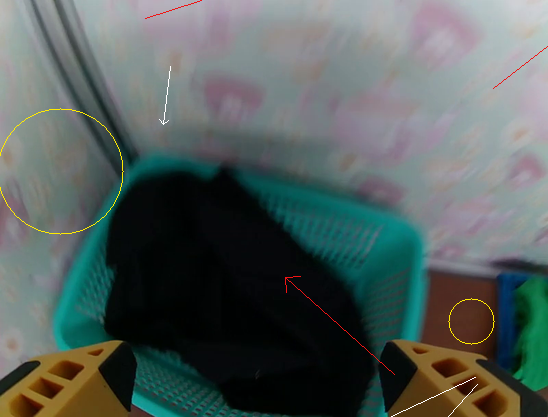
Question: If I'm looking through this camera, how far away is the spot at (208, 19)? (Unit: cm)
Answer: 17.4 centimetres

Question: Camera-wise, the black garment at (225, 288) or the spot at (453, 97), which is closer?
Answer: the spot at (453, 97)

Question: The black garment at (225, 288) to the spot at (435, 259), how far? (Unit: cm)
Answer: 29.9 centimetres

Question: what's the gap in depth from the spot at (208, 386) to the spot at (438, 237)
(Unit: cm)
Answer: 6.6 centimetres

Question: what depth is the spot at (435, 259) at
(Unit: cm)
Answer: 36.2 centimetres

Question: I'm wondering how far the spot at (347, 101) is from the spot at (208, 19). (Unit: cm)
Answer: 12.9 centimetres

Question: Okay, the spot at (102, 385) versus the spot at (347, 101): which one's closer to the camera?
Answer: the spot at (102, 385)

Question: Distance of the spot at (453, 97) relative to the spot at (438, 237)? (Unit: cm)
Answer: 22.9 centimetres

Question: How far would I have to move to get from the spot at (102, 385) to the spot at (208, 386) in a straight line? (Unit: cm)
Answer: 25.8 centimetres

